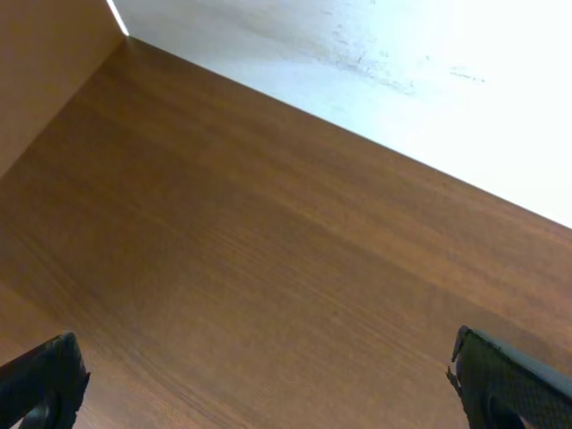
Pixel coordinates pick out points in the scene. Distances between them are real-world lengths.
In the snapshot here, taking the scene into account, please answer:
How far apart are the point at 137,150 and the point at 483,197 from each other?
0.494 metres

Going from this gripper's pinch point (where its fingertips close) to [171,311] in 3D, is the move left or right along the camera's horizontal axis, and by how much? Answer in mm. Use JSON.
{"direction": "left", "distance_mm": 142}

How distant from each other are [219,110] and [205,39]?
10.2cm

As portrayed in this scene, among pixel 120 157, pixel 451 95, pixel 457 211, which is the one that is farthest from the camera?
pixel 120 157

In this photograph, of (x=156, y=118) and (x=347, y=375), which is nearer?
(x=347, y=375)

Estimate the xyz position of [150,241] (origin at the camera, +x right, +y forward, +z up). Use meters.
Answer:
(-0.184, 0.520, -0.036)

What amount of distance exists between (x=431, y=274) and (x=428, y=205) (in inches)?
3.71

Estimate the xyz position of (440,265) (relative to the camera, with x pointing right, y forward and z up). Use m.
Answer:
(0.194, 0.491, -0.064)

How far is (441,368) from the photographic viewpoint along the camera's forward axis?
44.7 centimetres

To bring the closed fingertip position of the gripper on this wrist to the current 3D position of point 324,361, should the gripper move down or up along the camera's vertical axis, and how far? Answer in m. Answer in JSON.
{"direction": "down", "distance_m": 0.139}

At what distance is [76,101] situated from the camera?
61.4cm

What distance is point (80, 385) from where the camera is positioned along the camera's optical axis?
0.094m

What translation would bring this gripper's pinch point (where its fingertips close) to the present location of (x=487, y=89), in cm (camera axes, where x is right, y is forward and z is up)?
(20.4, 29.3, 15.8)

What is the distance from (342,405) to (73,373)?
0.407 metres

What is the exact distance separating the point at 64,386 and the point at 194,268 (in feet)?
1.395

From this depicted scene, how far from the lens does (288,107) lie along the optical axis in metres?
0.590

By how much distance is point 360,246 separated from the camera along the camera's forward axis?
0.505 meters

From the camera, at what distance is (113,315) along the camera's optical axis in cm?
48.5

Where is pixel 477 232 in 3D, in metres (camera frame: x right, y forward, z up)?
(0.247, 0.505, -0.024)

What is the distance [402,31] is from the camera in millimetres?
382

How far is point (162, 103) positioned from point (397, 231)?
40.5cm

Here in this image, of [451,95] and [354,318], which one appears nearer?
[451,95]

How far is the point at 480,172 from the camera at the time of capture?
0.500 m

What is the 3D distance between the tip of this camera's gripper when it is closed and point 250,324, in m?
0.394

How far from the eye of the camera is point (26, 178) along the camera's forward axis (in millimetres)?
566

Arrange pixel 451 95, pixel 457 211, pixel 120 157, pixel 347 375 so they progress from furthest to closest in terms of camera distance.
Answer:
1. pixel 120 157
2. pixel 457 211
3. pixel 347 375
4. pixel 451 95

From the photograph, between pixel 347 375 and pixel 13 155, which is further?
pixel 13 155
